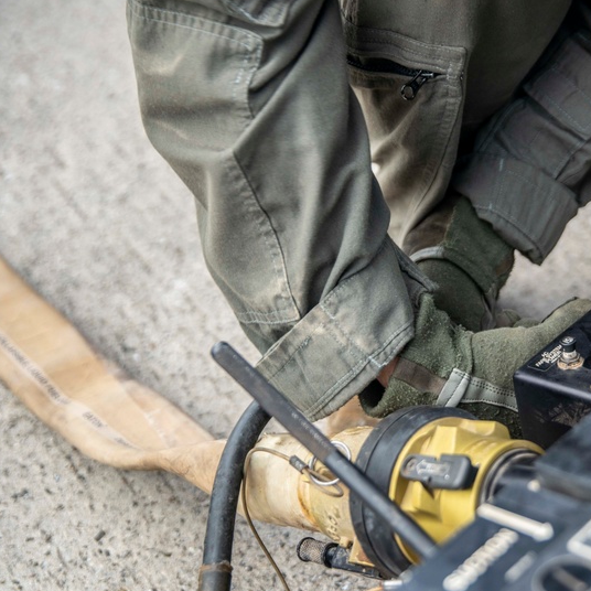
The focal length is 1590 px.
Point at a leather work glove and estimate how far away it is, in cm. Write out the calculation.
Location: (466, 365)
Edge pixels: (361, 396), (590, 308)
Apparent size = sqrt((590 - 361)**2 + (396 - 308)**2) = 245 px
Actual size ~ 17.6 cm
Depth = focal length * actual size / apparent size = 1590 * 17.6 / 245 = 114.2 cm
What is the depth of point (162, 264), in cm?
157.6
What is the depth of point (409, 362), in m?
1.127
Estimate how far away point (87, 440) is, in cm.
130.8
